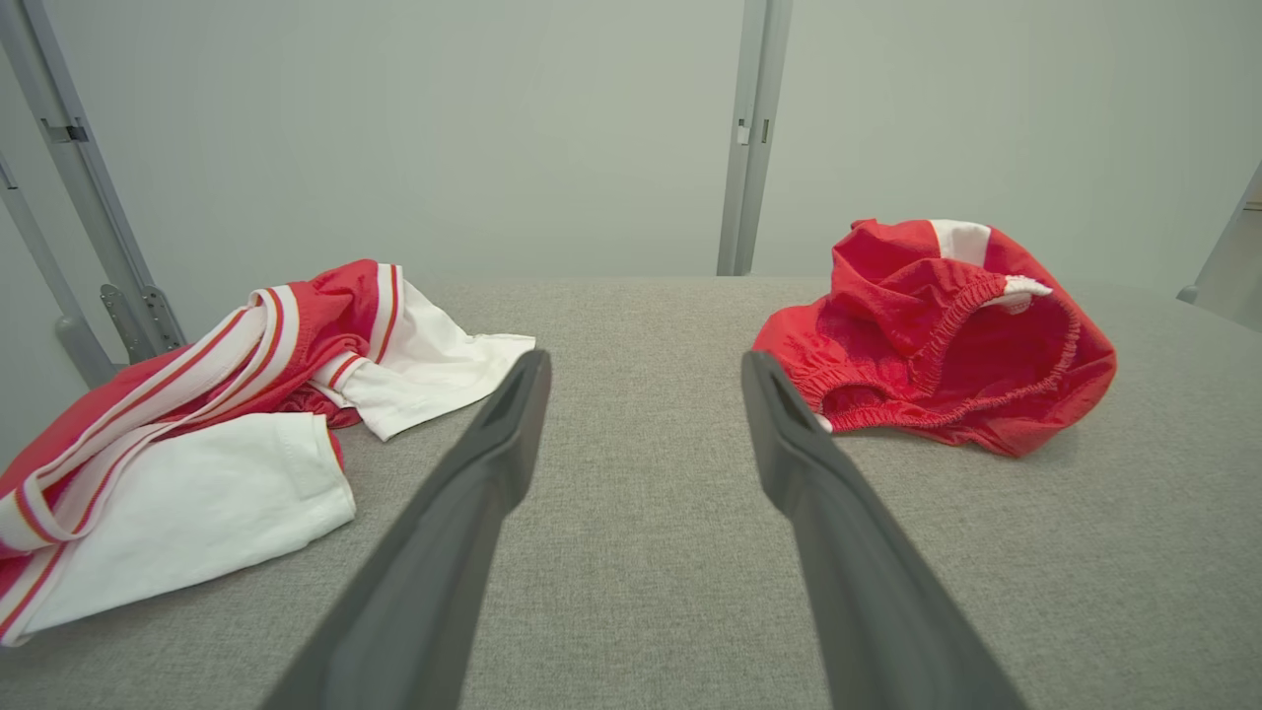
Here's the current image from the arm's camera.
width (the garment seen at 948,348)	0.176 m
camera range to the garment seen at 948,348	0.301 m
